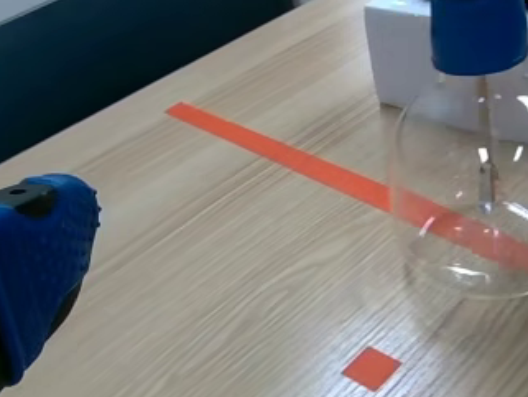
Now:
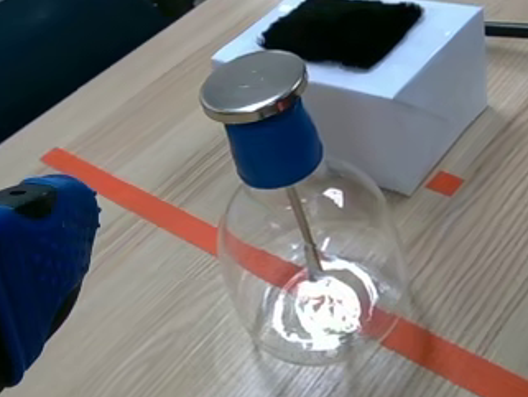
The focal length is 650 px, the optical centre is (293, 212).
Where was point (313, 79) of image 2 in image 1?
hidden
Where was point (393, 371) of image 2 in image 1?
out of view
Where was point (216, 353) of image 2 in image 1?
[364, 285]
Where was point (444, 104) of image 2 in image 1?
out of view
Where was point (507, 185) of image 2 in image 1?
out of view
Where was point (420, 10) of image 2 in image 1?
out of view
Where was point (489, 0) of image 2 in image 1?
out of view
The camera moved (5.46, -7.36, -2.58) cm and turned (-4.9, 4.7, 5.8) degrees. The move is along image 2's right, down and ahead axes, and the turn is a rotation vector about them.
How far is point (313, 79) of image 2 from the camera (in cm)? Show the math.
Match in image 1: hidden, so can't triangulate
Depth by eye: about 40.4 cm
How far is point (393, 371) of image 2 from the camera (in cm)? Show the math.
Match in image 1: out of view, so can't triangulate
Depth by eye: about 33.3 cm
